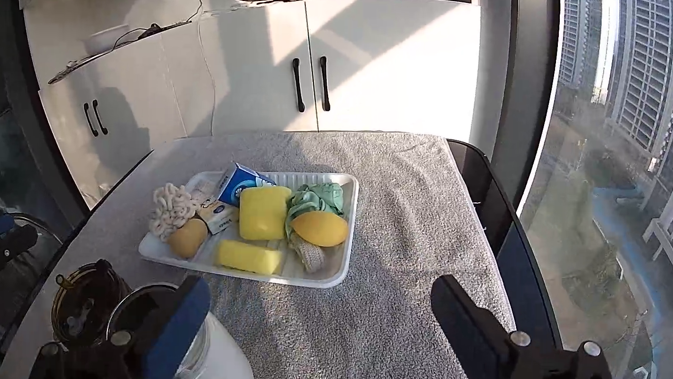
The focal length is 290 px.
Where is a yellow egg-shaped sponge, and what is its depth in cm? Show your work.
Pixel: (322, 228)
Opposite edges: (294, 229), (348, 229)
Apparent size = 348 - 294 = 54 px
Actual size ~ 6.0 cm
Depth = focal length * actual size / apparent size = 290 * 6.0 / 54 = 32.2 cm
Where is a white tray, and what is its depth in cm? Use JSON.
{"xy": [293, 262], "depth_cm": 33.4}
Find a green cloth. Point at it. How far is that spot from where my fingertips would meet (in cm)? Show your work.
Where the fingertips would meet: pixel (321, 276), depth ~ 12.9 cm
Green cloth: pixel (324, 195), depth ~ 35.7 cm
Ahead = object depth - fingertip depth = 35.7 - 12.9 = 22.8 cm
Right of the fingertips ~ 0.5 cm
Down from the fingertips ~ -3.7 cm
Total distance = sqrt(ahead**2 + right**2 + down**2) = sqrt(22.8**2 + 0.5**2 + (-3.7)**2) = 23.1 cm
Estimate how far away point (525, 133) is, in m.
0.539
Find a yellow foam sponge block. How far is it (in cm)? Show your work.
Pixel: (261, 204)
Opposite edges: (265, 186), (265, 240)
Apparent size = 240 - 186 = 54 px
Actual size ~ 6.6 cm
Depth = focal length * actual size / apparent size = 290 * 6.6 / 54 = 35.4 cm
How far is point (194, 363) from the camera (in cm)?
14.6
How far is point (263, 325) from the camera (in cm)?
27.3
